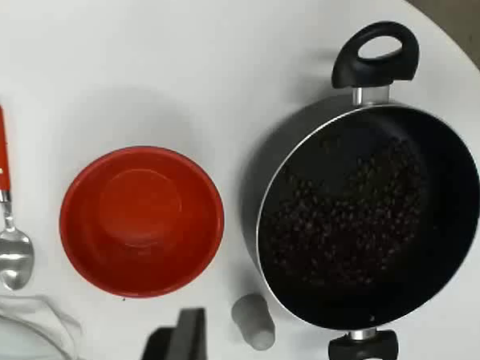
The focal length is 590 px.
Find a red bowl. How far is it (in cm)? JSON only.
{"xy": [141, 208], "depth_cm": 63.3}
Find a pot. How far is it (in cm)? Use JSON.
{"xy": [362, 189], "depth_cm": 68.0}
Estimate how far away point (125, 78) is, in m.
0.58
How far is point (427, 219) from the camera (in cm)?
69.2
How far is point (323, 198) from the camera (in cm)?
67.6
